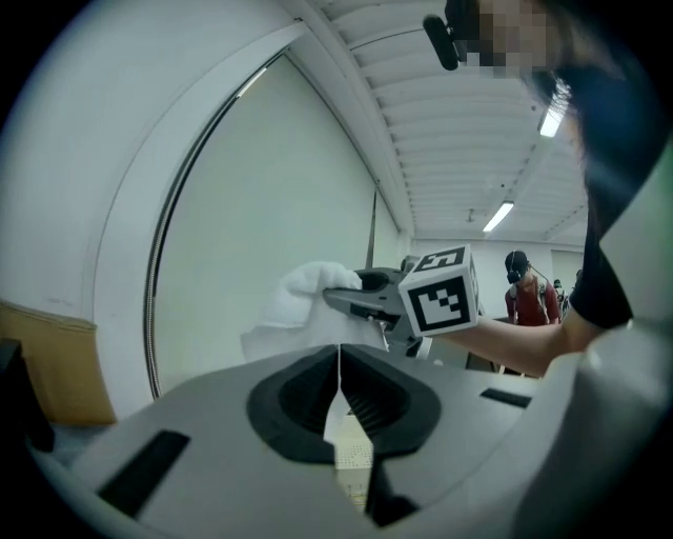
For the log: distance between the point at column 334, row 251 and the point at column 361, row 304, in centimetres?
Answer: 99.2
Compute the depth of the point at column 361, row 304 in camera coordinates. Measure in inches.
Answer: 7.5
